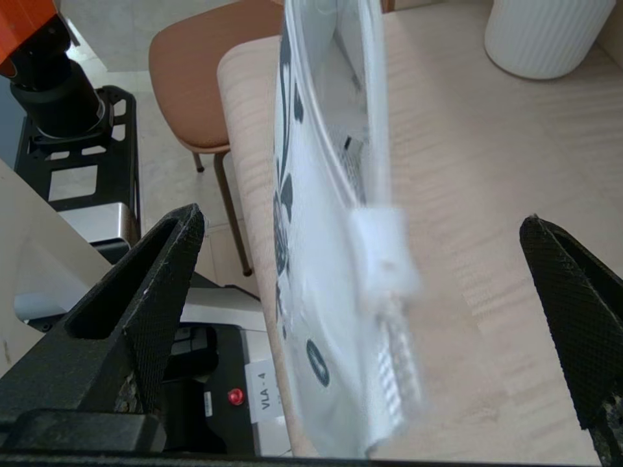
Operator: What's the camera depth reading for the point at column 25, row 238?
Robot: That's 0.300 m.
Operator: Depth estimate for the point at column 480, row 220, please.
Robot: About 0.298 m from the camera.
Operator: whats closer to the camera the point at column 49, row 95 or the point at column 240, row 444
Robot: Going with the point at column 49, row 95.
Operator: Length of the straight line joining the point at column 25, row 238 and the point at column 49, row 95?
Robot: They're about 0.302 m apart.
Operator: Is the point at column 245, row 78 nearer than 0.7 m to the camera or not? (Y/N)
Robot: Y
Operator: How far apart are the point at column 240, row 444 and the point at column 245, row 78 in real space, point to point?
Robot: About 0.601 m.
